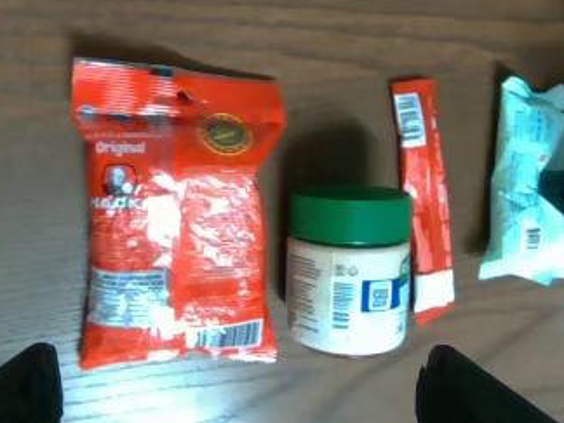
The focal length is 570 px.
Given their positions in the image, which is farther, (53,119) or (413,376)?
(413,376)

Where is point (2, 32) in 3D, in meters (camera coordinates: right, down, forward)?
(-0.144, -0.092, 0.273)

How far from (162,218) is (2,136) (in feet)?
0.311

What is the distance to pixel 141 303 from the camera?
29.2 centimetres

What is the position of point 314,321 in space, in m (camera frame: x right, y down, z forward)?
(0.016, 0.057, 0.303)

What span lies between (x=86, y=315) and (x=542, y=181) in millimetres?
293

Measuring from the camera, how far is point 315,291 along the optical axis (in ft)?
0.983

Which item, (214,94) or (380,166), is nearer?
(214,94)

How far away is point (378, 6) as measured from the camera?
13.48 inches

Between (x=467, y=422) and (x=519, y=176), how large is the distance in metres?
0.329

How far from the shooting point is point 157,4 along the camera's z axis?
29.7cm

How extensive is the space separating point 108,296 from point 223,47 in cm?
15.0

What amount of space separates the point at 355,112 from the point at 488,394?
0.937ft

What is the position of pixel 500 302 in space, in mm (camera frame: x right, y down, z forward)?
(151, 63, 412)

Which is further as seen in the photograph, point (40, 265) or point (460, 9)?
point (460, 9)

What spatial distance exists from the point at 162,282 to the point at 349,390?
15.9 centimetres

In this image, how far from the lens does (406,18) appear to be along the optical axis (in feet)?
1.149

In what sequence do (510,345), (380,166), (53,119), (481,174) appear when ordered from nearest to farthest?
(53,119), (380,166), (481,174), (510,345)

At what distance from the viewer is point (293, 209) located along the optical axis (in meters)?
0.311

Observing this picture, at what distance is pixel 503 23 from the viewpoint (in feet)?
1.230

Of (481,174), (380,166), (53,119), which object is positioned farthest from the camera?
(481,174)

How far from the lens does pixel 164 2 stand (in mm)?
298

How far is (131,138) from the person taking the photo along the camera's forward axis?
27.7 centimetres
